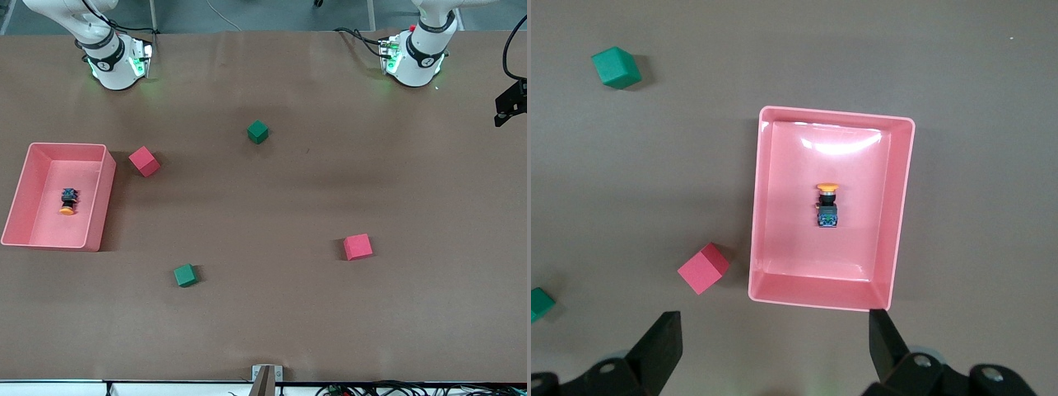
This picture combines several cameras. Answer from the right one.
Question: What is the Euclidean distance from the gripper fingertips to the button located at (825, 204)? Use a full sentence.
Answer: Measured at the fingertips, my distance to the button located at (825, 204) is 420 mm.

